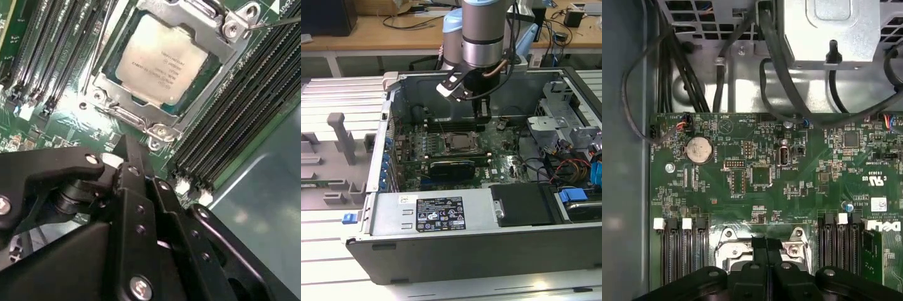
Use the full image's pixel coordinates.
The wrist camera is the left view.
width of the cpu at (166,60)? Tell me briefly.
Close to 0.044 m.

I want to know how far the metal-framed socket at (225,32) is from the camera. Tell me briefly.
0.154 m or so.

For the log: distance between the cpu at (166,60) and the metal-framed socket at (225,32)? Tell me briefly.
Straight line: 0.035 m.

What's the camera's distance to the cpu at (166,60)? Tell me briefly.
About 0.160 m.

